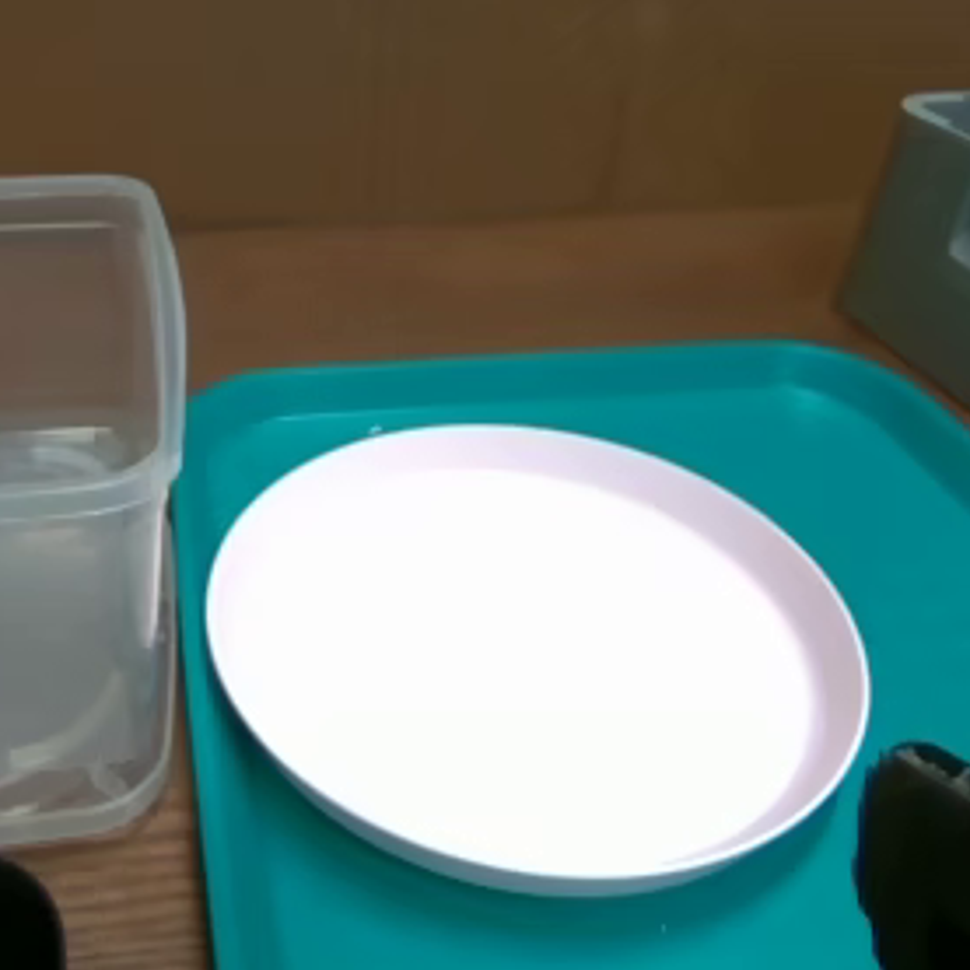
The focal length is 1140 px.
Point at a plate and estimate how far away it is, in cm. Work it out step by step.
Position in the image: (541, 663)
Edges: (215, 661), (866, 661)
Span in pixels = 866 − 215 = 651 px
Physical span ≈ 18.0 cm
Depth = focal length × physical span / span in pixels = 1140 × 18.0 / 651 = 31.5 cm
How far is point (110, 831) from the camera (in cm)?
28.5
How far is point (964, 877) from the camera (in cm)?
8.1
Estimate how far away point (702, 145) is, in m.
0.65
